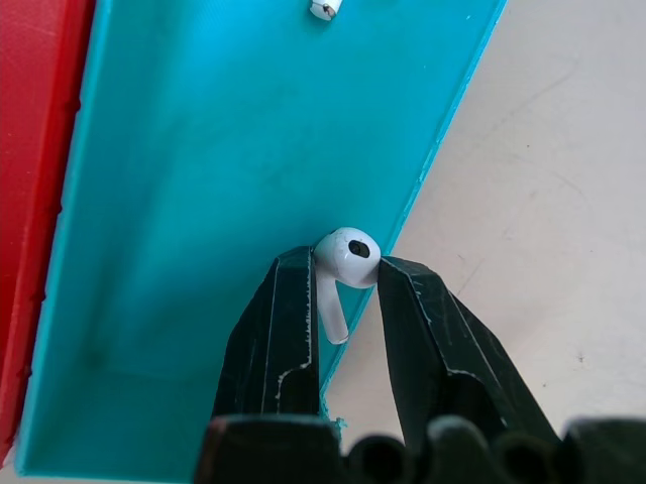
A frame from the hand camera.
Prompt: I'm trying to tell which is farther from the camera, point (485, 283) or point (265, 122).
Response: Point (485, 283)

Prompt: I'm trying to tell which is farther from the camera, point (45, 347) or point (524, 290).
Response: Point (524, 290)

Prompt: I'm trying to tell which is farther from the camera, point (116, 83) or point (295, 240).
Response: Point (295, 240)

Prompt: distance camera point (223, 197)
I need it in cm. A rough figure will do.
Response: 10 centimeters

